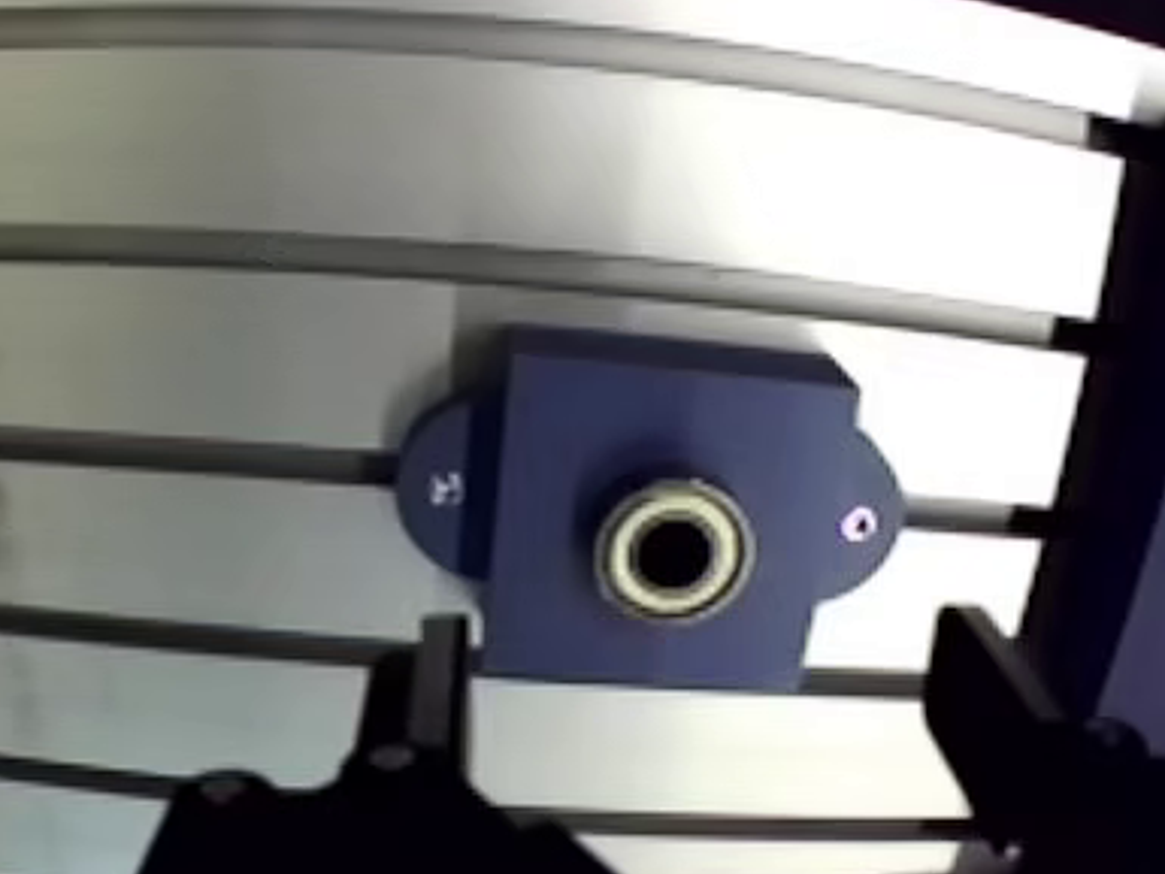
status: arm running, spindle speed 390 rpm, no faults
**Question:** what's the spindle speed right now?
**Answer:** the spindle speed is 390 rpm.

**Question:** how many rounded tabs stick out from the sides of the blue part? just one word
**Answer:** two

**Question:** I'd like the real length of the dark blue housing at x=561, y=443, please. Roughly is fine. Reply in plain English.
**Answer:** Taking its longest dimension, the dark blue housing at x=561, y=443 measures about 12 cm.

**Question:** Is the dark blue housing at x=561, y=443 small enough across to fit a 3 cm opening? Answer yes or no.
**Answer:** no

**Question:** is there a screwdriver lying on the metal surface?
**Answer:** no, there's no screwdriver in view.

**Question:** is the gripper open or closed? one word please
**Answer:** open

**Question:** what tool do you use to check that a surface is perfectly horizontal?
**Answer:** a spirit level

